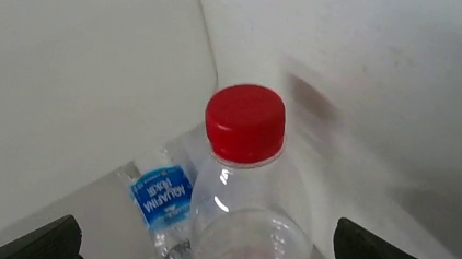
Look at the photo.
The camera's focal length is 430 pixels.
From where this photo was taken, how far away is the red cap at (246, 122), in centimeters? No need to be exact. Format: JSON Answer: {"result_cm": 15}
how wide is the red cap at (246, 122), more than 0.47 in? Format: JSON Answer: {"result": true}
